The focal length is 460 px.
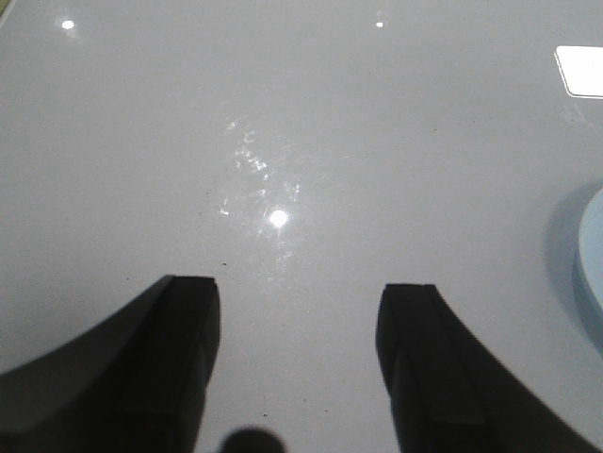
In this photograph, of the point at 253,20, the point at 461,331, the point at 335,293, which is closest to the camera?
the point at 461,331

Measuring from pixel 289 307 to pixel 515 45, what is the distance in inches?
14.81

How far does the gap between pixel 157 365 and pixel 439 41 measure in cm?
50.1

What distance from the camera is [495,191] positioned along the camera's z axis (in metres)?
0.40

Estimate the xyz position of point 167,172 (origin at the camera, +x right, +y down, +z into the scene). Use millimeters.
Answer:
(-120, -30, 413)

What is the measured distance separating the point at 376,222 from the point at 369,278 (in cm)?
5.1

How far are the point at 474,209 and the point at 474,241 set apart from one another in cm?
3.0

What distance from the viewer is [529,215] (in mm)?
387

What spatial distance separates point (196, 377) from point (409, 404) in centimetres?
4.0

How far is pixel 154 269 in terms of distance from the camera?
362 millimetres

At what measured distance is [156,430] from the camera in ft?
0.24

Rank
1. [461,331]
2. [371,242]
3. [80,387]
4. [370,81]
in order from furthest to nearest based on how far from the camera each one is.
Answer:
[370,81]
[371,242]
[461,331]
[80,387]

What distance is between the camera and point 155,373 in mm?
81

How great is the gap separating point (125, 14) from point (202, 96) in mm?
164

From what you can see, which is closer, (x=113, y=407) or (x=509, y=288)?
(x=113, y=407)

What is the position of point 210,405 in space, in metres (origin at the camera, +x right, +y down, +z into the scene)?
(-0.061, 0.132, 0.309)

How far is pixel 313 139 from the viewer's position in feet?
1.42

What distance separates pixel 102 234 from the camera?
1.244ft

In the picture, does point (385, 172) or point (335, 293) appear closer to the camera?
point (335, 293)

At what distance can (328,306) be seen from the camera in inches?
13.63

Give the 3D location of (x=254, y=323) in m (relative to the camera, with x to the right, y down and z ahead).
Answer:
(-0.035, 0.086, 0.339)

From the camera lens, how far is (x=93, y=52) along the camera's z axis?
497 millimetres

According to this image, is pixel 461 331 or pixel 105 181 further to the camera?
pixel 105 181
